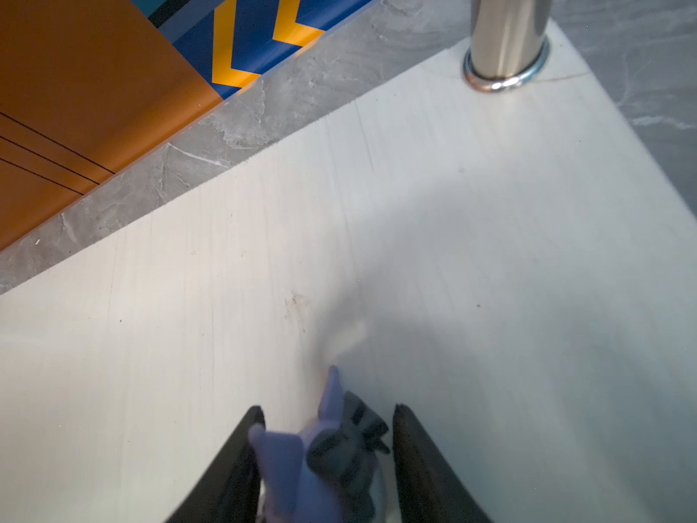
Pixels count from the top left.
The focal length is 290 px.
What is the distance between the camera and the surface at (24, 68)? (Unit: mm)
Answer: approximately 259 mm
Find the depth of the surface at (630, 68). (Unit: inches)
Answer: approximately 6.6 in
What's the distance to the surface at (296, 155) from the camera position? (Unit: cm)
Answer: approximately 15.3 cm
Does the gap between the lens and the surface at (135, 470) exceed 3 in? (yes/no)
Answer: yes
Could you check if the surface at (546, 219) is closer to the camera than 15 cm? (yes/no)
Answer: yes
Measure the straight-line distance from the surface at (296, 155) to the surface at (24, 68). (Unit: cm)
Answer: approximately 33.1 cm
